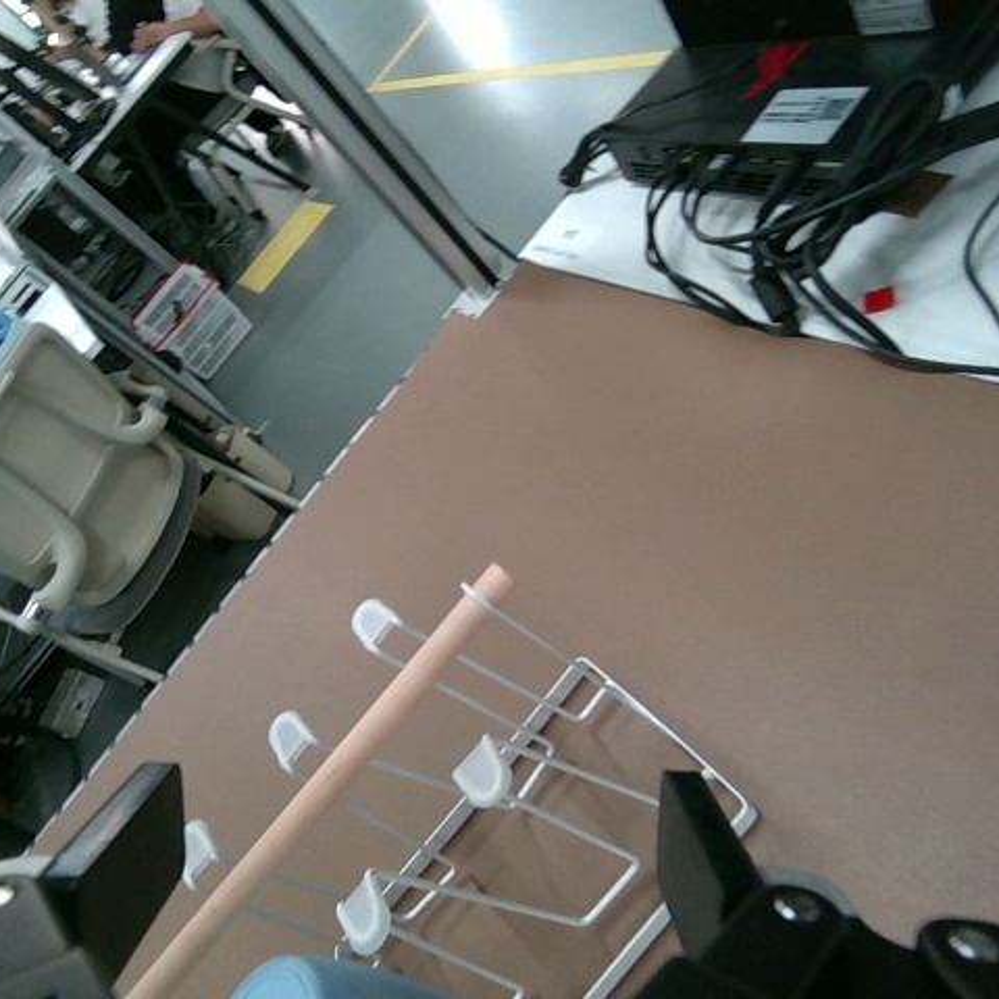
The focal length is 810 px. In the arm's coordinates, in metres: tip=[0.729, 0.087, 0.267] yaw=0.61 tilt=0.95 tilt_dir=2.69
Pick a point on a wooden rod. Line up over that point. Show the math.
Wooden rod: pixel (417, 677)
Spot straight below the gripper: (811, 992)
Offset right in the picture ≈ -0.079 m
Offset up in the picture ≈ 0.097 m
Picture right, in the arm's axes = (cos(yaw), sin(yaw)) = (cos(0.61), sin(0.61)) = (0.820, 0.573)
Picture up, in the arm's axes = (-sin(yaw), cos(yaw)) = (-0.573, 0.820)
Move = offset right × picture right + offset up × picture up = -0.079 × (0.820, 0.573) + 0.097 × (-0.573, 0.820) = (-0.120, 0.034) m
Target = tip + move = (0.729, 0.087) + (-0.120, 0.034) = (0.609, 0.121) m
Length of the move = √((-0.120)² + 0.034²) = 0.125 m
Lined up to begin with (within 0.02 m)? 0.125 ≥ 0.02, so no
